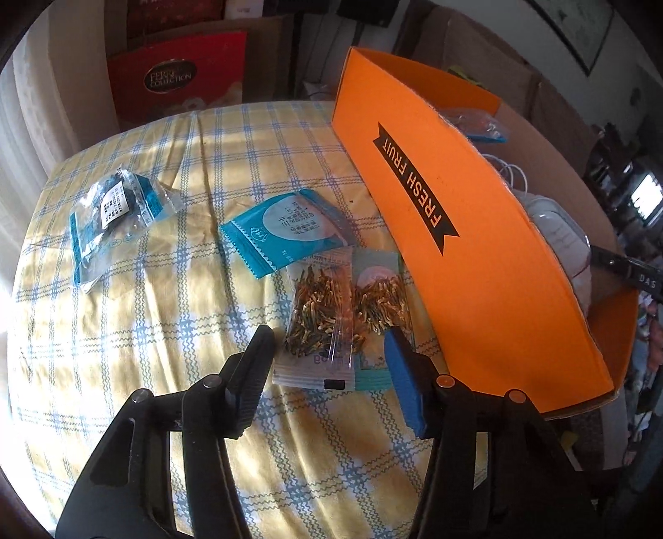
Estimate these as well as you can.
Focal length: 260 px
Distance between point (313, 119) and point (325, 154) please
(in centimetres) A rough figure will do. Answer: Approximately 7 centimetres.
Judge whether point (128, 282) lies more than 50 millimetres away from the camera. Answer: Yes.
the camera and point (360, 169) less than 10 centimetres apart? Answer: No.
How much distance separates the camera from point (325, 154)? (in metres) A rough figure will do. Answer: Approximately 0.21 metres.
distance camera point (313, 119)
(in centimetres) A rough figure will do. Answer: Approximately 25 centimetres.
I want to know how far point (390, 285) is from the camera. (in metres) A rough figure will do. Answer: Approximately 0.15 metres.
